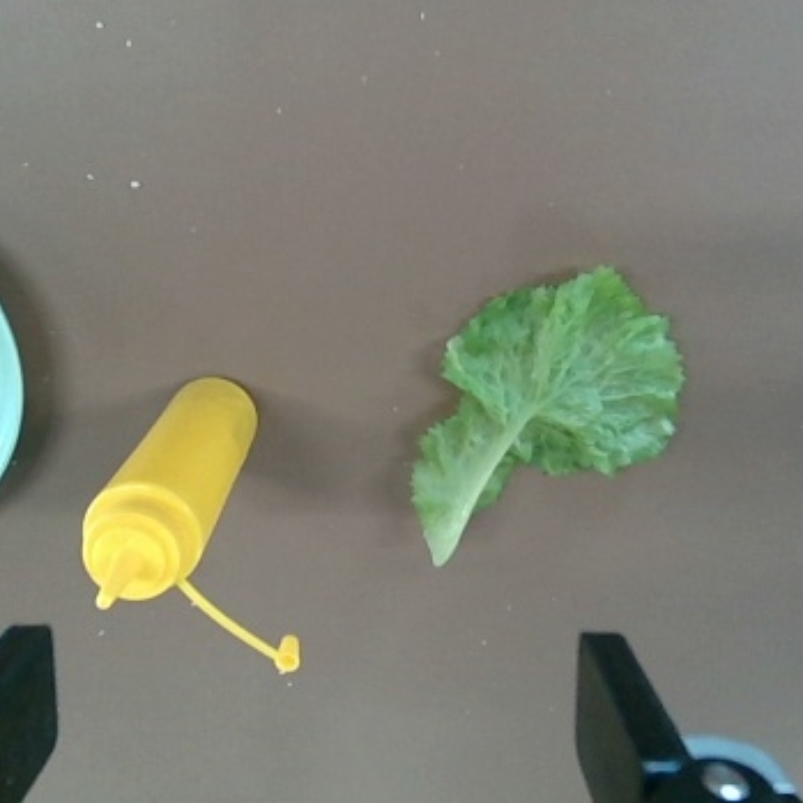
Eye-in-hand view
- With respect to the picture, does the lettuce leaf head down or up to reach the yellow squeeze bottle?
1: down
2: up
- 1
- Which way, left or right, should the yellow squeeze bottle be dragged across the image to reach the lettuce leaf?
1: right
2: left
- 1
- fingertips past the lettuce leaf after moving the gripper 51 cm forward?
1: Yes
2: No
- 1
